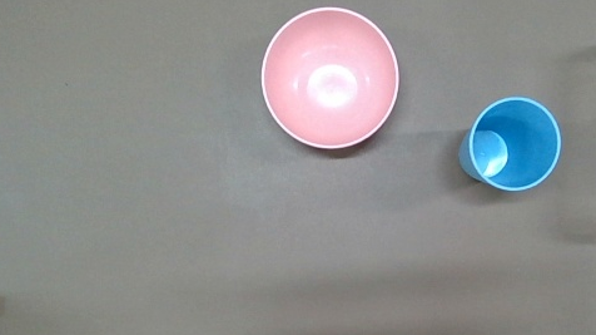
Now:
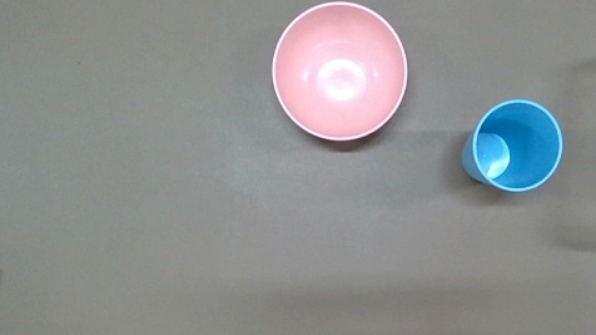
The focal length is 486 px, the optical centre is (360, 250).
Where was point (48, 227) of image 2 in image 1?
[47, 252]
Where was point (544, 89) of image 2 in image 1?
[539, 82]
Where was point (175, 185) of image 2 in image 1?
[172, 202]
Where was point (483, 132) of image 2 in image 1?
[480, 130]
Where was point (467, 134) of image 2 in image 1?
[463, 133]
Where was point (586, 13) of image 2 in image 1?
[578, 1]
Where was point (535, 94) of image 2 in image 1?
[530, 88]
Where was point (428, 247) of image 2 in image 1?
[430, 249]
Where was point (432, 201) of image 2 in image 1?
[432, 202]
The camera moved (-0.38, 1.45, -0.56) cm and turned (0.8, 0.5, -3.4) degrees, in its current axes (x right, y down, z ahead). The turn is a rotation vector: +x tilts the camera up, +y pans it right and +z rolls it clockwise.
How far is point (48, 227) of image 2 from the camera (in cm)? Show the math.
In image 1: (47, 252)
Lens distortion: small
Corrected for the turn = (47, 252) rotated by (-0.8, -0.5, 3.4) degrees = (41, 240)
Parallax in y = 240 − 227 = 13 px
Pixels from centre = 240 − 250 = -10 px
Depth = (focal length × move down − pixels from centre × move ahead) ÷ parallax = (486 × 1.45 − (-10) × (-0.56)) ÷ 13 = (704.7 − 5.6) ÷ 13 = 699.1 ÷ 13 = 53.8 cm
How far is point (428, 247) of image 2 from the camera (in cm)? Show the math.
In image 1: (430, 249)
Lens distortion: small
Corrected for the turn = (430, 249) rotated by (-0.8, -0.5, 3.4) degrees = (425, 260)
Parallax in y = 260 − 247 = 13 px
Pixels from centre = 260 − 250 = 10 px
Depth = (focal length × move down − pixels from centre × move ahead) ÷ parallax = (486 × 1.45 − 10 × (-0.56)) ÷ 13 = (704.7 − (-5.6)) ÷ 13 = 710.3 ÷ 13 = 54.6 cm
